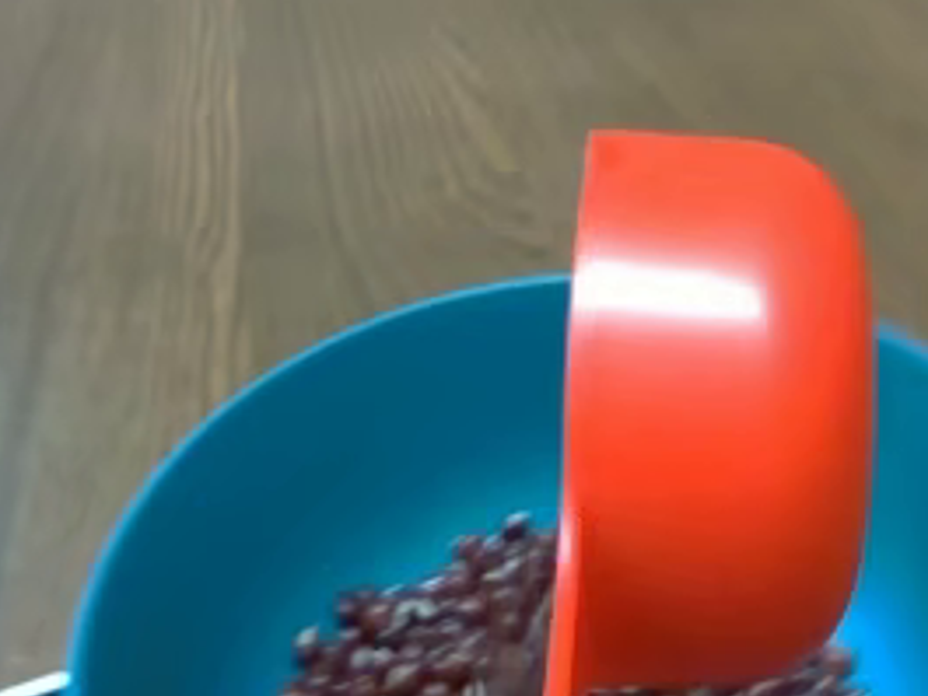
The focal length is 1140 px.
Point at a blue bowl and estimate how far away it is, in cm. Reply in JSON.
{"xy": [383, 445], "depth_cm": 24.8}
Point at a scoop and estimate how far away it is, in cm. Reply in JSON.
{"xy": [719, 299], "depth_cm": 10.3}
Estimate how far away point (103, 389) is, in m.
0.39
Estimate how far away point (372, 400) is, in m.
0.24
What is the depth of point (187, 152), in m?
0.53
